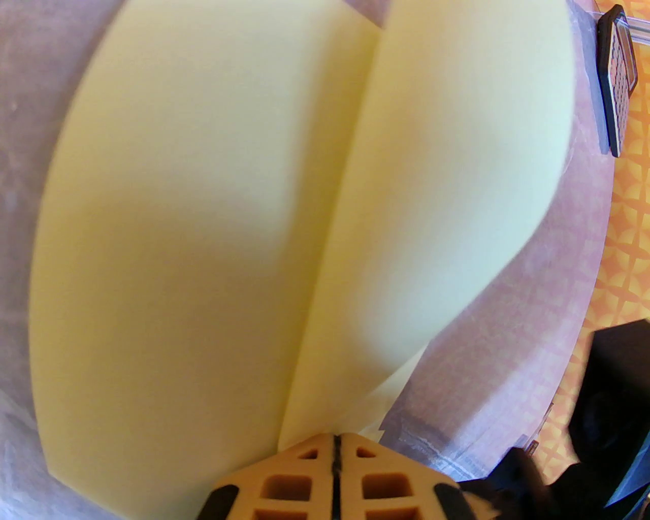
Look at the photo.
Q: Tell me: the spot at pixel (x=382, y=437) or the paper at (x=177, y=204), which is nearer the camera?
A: The paper at (x=177, y=204).
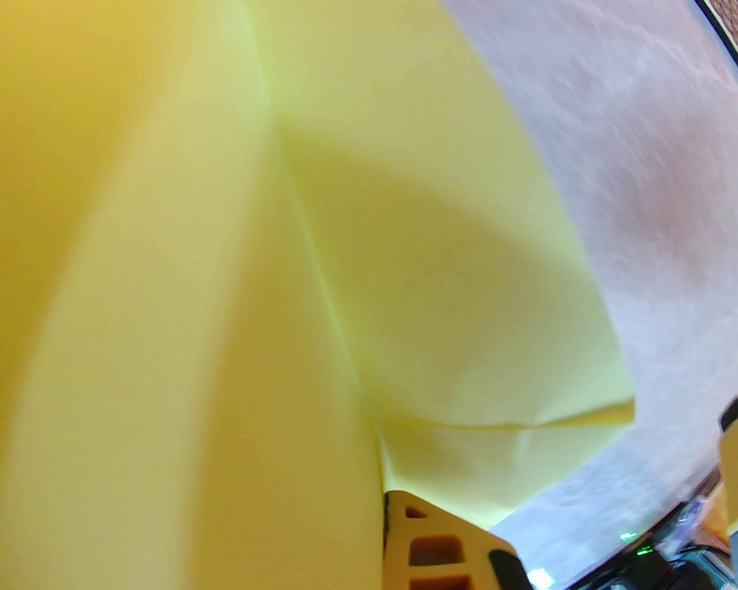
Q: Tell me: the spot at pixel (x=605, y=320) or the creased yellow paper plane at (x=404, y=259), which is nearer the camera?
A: The creased yellow paper plane at (x=404, y=259).
